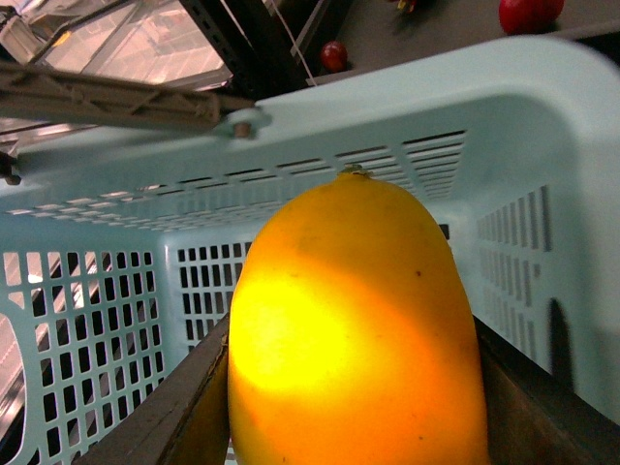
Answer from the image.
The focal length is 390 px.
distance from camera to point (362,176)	4 inches
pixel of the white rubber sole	no white rubber sole in view
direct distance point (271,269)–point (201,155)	4 inches
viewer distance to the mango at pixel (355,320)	3 inches
